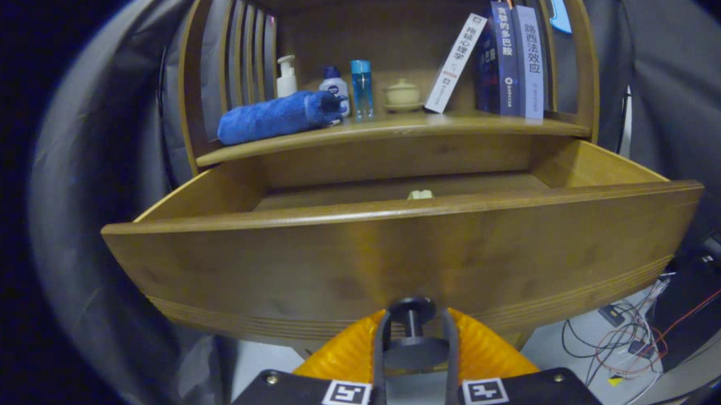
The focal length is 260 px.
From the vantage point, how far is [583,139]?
0.243 m

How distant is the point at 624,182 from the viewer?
165 mm

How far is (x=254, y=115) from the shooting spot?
32.2 centimetres

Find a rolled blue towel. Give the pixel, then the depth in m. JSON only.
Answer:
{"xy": [276, 118], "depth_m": 0.319}

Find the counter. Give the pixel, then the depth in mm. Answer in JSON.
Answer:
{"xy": [396, 130], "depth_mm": 264}

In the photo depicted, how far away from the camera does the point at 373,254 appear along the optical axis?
11.7cm

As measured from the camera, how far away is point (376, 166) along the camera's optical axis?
417mm

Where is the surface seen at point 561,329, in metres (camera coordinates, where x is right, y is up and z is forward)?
(0.694, -0.531, 0.630)

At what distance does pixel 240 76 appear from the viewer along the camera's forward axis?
1.258ft

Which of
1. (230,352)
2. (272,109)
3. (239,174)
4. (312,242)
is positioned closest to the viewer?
(312,242)

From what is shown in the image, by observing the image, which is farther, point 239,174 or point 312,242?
point 239,174

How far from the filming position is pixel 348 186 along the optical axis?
0.420 meters

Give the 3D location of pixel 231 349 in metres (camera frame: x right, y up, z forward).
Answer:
(-0.478, -0.546, 0.680)

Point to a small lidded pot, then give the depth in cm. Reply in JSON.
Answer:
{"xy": [404, 94], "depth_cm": 45.7}

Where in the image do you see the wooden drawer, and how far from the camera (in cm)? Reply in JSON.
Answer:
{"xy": [396, 257], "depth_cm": 11.7}

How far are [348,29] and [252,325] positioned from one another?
0.653 metres

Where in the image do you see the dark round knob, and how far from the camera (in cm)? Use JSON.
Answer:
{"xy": [411, 310], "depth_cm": 12.3}

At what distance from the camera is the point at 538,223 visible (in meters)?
0.100

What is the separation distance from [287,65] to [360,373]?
1.911 feet

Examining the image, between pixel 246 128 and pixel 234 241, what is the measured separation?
0.263m

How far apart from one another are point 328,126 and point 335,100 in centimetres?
8.7

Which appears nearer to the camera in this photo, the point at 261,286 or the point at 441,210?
the point at 441,210
